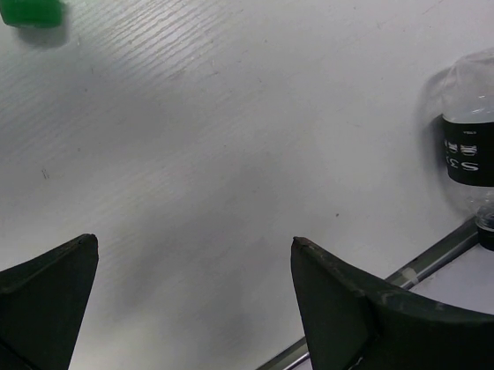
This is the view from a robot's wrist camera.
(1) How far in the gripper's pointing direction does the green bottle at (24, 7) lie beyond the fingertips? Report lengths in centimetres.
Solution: 10.6 cm
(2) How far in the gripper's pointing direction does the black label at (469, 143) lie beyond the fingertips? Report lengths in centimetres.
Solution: 8.5 cm
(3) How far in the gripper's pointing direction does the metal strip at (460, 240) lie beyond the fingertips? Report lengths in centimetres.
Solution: 6.7 cm
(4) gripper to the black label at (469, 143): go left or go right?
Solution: right
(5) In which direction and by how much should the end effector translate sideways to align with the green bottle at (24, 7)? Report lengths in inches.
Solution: left 3.5 in
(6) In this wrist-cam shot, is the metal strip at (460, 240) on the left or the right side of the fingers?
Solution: right
